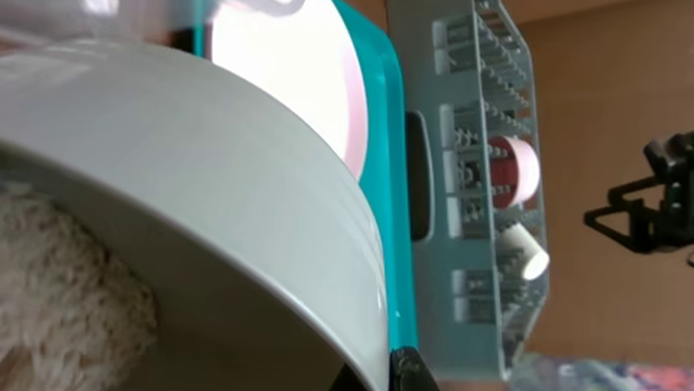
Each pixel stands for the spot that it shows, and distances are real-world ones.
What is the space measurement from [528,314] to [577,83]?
0.56m

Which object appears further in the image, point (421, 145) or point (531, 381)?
point (531, 381)

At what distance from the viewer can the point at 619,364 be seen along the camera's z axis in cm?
102.8

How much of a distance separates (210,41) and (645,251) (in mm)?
519

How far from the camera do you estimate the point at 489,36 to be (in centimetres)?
62.8

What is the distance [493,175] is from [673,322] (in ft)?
2.16

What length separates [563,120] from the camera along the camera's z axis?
1026 millimetres

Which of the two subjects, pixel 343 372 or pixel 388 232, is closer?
pixel 343 372

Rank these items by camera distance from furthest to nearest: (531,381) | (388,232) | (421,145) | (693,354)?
(531,381)
(693,354)
(421,145)
(388,232)

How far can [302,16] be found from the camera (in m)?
0.37

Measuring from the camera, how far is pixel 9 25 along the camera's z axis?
0.20 meters

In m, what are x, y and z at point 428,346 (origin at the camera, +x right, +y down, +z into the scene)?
(0.099, 0.183, 0.560)

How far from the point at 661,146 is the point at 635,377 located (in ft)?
2.47

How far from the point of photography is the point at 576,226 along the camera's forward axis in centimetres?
103.1

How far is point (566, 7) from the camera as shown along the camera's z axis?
0.93 m

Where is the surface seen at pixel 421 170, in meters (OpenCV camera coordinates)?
(0.088, -0.029, 0.546)

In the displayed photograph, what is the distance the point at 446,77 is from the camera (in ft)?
1.70

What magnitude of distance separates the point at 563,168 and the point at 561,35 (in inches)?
11.81

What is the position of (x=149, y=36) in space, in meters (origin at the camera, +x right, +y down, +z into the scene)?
(-0.101, -0.081, 0.250)

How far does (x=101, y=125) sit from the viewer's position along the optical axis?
0.231 feet

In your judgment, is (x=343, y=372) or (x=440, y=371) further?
(x=440, y=371)

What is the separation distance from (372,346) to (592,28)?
1127 millimetres

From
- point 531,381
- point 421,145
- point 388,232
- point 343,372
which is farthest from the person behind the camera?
point 531,381
